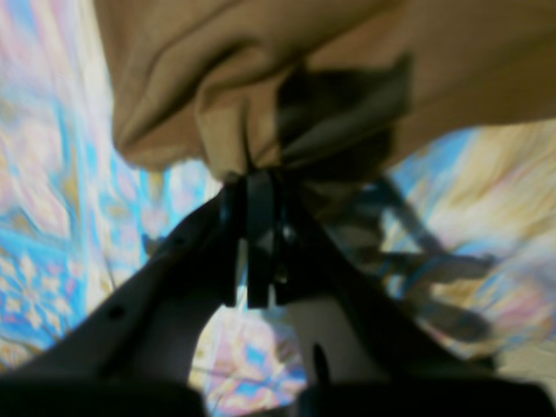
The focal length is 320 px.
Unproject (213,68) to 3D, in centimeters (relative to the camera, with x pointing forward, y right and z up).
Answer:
(12.5, -2.6, 5.6)

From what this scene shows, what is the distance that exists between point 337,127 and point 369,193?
4.2 centimetres

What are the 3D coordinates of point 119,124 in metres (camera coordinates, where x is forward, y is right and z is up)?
(0.140, -0.073, 0.039)

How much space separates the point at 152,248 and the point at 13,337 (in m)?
0.163

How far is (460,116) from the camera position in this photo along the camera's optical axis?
12.9 cm

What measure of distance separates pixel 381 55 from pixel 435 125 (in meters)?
0.036

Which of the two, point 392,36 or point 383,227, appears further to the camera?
point 383,227

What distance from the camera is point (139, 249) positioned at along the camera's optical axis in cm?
18.2

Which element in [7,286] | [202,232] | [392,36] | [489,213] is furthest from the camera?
[7,286]

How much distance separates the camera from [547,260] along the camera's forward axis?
15.8cm

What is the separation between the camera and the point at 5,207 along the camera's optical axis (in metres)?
0.184

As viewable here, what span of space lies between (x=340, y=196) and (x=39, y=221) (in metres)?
0.181

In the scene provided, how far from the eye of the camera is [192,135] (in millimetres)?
134

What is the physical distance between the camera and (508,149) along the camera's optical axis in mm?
139

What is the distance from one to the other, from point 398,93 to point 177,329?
0.365ft

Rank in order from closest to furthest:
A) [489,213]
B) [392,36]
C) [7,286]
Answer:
[392,36] < [489,213] < [7,286]

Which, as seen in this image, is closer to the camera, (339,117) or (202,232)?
(202,232)

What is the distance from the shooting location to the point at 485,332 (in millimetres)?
177

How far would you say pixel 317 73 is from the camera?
0.125m

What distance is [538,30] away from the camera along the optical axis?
110 millimetres

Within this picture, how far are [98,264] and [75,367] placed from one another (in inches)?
6.52

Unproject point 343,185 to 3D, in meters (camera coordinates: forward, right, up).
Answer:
(0.147, 0.030, 0.011)

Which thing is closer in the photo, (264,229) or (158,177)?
(264,229)
